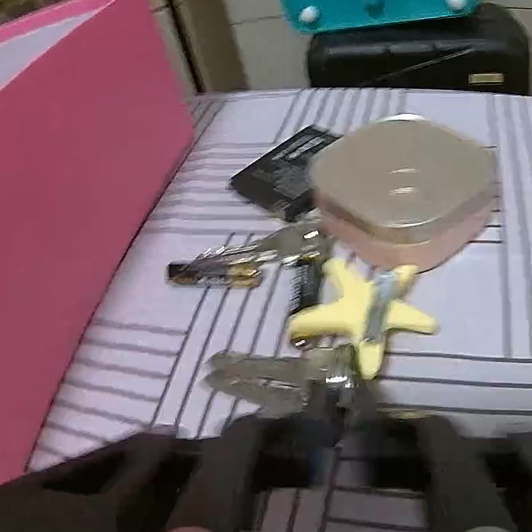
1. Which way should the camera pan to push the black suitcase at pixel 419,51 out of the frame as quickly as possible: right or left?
left
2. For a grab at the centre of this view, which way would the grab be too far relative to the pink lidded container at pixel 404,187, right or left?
left
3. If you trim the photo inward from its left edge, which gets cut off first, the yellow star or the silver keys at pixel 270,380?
the silver keys
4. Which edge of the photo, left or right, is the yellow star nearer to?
right
